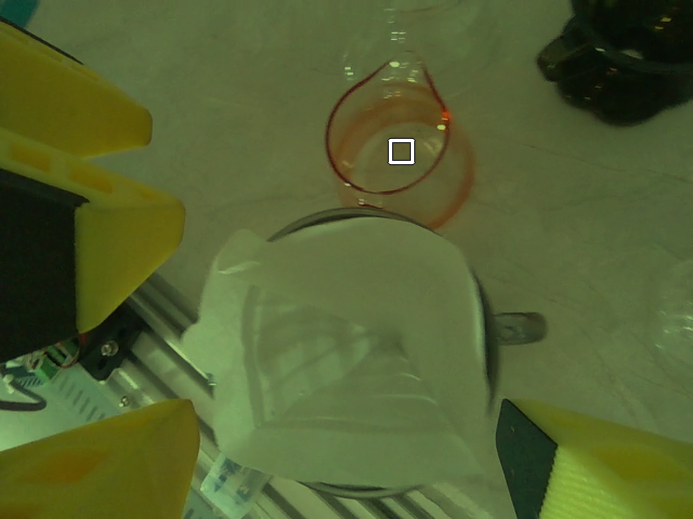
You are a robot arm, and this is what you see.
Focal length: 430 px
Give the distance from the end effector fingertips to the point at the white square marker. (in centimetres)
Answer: approx. 28 centimeters
